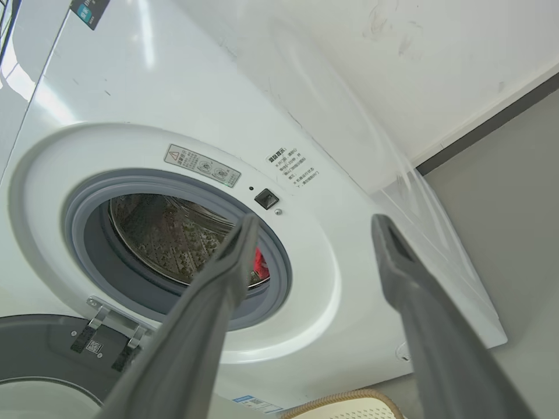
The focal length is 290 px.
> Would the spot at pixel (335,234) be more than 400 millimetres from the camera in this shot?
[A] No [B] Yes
A
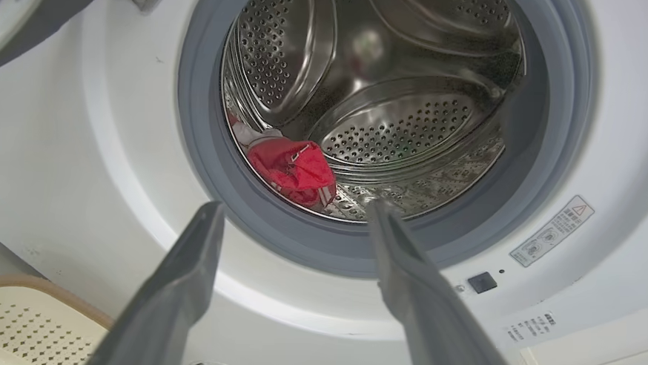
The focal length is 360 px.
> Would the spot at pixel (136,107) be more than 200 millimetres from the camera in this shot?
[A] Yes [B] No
A
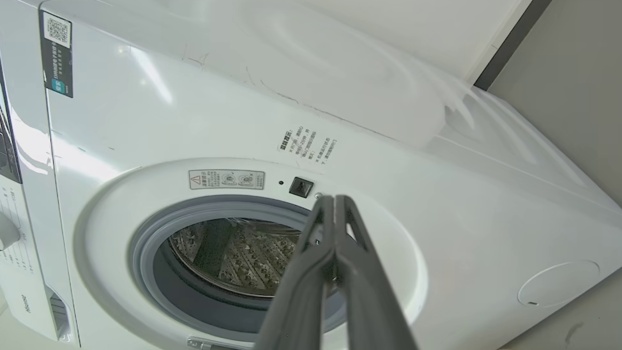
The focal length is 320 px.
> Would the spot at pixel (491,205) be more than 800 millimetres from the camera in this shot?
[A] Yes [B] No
B
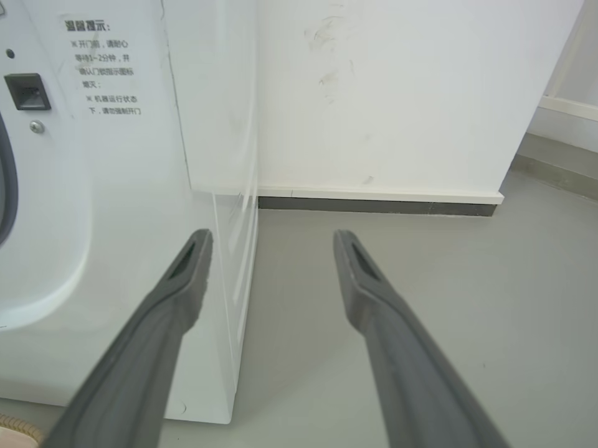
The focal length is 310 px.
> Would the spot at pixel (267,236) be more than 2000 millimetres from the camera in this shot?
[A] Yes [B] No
B
